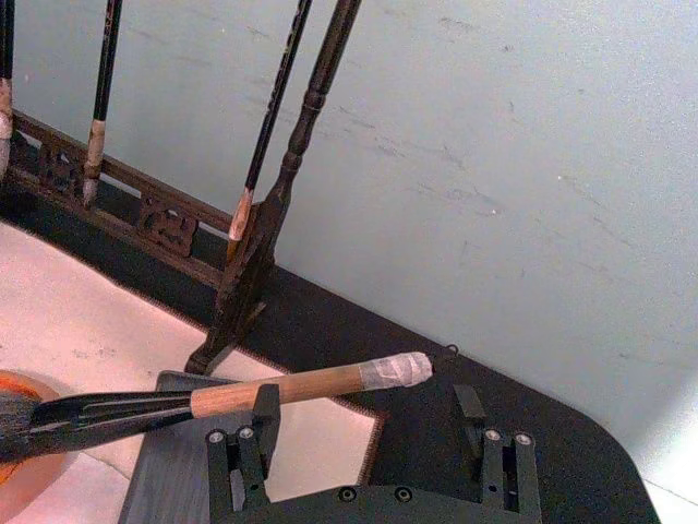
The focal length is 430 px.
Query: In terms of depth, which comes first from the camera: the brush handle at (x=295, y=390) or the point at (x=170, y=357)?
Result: The brush handle at (x=295, y=390).
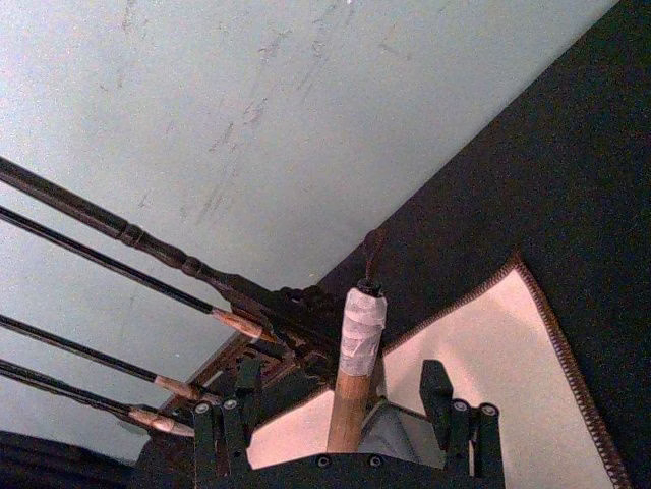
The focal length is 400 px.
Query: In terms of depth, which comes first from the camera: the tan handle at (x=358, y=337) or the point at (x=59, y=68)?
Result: The tan handle at (x=358, y=337).
